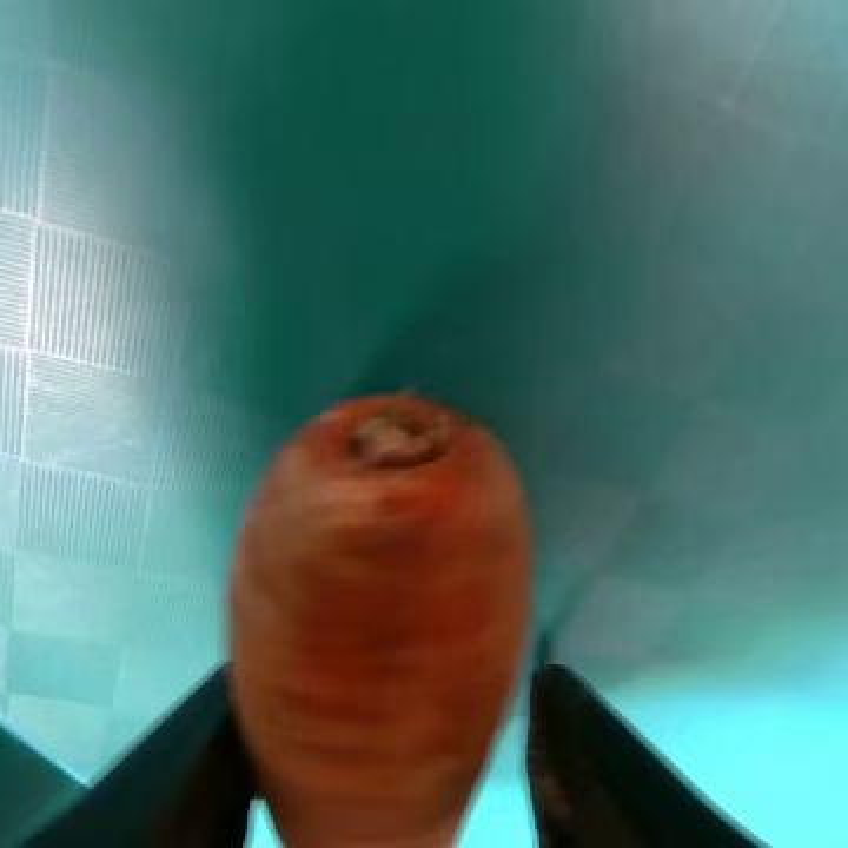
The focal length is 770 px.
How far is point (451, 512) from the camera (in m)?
0.06
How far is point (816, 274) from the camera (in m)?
0.07
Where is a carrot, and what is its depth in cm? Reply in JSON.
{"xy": [382, 557], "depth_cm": 6.3}
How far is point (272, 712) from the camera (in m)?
0.07
